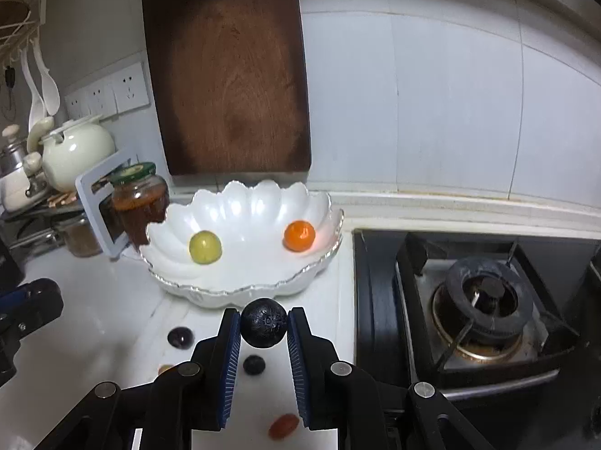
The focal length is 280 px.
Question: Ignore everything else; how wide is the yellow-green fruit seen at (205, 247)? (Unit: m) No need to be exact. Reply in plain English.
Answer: In reality, the yellow-green fruit seen at (205, 247) is 0.05 metres wide.

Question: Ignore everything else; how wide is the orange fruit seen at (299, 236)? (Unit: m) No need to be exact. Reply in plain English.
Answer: In reality, the orange fruit seen at (299, 236) is 0.05 metres wide.

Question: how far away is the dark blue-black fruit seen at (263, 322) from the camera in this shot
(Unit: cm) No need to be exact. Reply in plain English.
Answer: From the viewpoint of this photo, the dark blue-black fruit seen at (263, 322) is 11 centimetres away.

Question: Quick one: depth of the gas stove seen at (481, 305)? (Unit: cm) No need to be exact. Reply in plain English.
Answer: The depth of the gas stove seen at (481, 305) is 22 centimetres.

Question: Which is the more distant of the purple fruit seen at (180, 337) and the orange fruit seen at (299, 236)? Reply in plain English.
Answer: Looking at the purple fruit seen at (180, 337) and the orange fruit seen at (299, 236), the one further back is the orange fruit.

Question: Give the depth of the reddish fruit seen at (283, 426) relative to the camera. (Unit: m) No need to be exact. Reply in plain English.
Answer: The estimated depth of the reddish fruit seen at (283, 426) from the camera is 0.20 metres.

